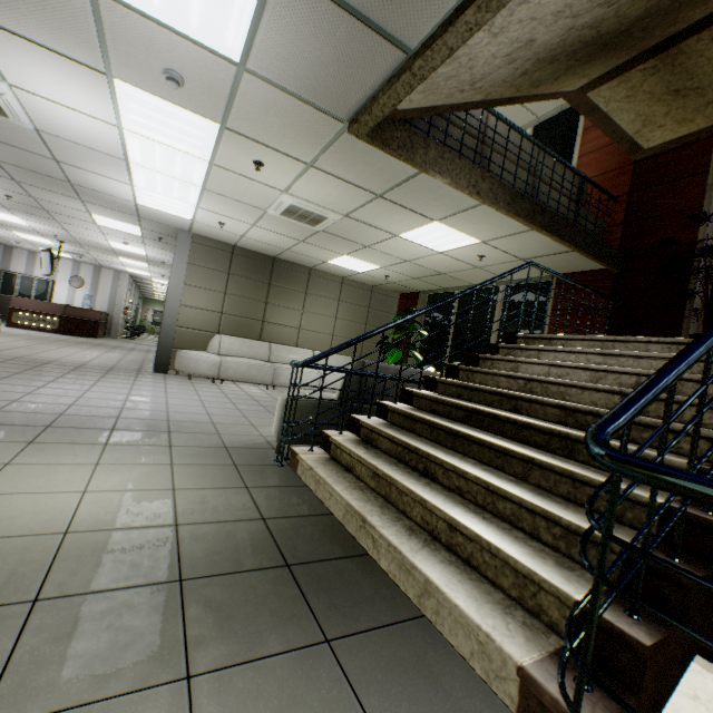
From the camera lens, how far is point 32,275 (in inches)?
612

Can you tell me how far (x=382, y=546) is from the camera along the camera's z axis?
6.52 feet

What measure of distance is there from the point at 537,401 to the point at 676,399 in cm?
83

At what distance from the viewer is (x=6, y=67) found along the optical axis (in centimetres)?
344

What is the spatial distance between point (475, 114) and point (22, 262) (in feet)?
65.0

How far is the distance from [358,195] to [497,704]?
4983 mm

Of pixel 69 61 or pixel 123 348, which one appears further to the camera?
pixel 123 348

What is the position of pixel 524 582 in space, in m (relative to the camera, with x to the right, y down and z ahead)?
(0.73, 0.99, 1.56)

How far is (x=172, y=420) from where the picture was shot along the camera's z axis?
4.24 metres

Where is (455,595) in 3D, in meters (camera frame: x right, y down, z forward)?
(0.43, 1.03, 1.54)

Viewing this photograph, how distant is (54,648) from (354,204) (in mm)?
5173

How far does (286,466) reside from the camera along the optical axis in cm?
334

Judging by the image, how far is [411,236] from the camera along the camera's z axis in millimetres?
6039

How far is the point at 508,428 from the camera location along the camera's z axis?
8.96 feet

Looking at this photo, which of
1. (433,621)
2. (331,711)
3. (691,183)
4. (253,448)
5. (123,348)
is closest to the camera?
(331,711)

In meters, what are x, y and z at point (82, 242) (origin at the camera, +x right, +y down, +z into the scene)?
(-8.92, -3.73, 11.63)

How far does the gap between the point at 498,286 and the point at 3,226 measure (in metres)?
15.1

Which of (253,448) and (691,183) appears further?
(691,183)

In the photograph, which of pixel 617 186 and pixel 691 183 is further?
pixel 617 186

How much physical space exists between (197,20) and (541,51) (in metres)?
2.82

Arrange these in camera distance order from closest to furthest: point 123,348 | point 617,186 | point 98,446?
1. point 98,446
2. point 617,186
3. point 123,348

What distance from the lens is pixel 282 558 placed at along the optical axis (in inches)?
74.2

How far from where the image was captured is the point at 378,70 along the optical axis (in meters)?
2.71
